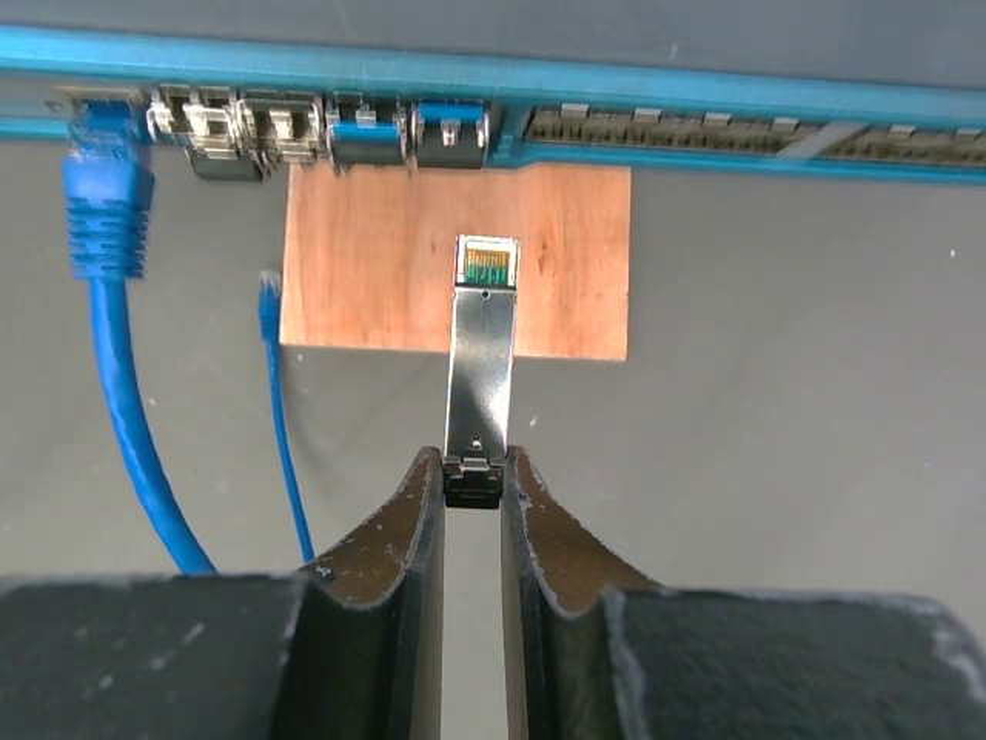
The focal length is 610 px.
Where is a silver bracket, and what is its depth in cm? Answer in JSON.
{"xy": [484, 307], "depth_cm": 12.9}
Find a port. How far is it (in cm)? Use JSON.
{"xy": [450, 130], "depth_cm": 10.3}
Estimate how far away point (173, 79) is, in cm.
9.4
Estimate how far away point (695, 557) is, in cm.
40.8
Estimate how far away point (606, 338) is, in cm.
39.7
